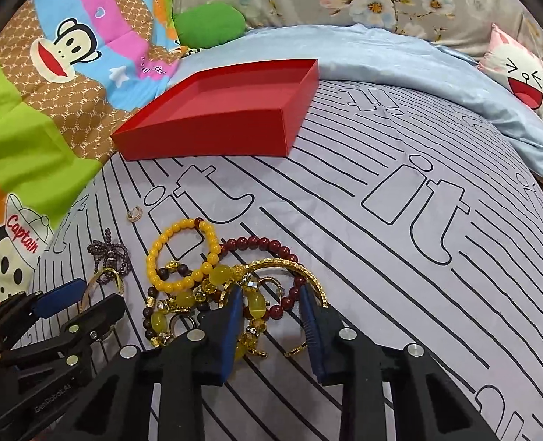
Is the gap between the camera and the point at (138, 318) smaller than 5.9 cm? no
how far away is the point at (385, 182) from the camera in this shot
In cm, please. 17.2 cm
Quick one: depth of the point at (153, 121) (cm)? 30.3 cm
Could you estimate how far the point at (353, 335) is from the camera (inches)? 2.8 in
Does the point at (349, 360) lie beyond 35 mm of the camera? yes
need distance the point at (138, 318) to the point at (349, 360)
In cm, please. 14.1 cm
